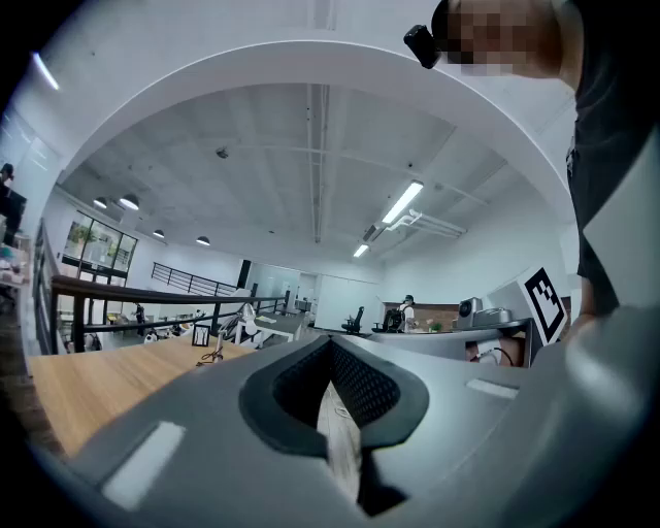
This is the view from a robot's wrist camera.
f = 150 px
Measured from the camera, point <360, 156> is 1.86 m away.
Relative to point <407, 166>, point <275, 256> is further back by 3.61 m.
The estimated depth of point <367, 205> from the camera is 3.46 m.
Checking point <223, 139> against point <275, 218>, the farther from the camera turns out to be point <275, 218>.
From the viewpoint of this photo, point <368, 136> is 1.85 m away.
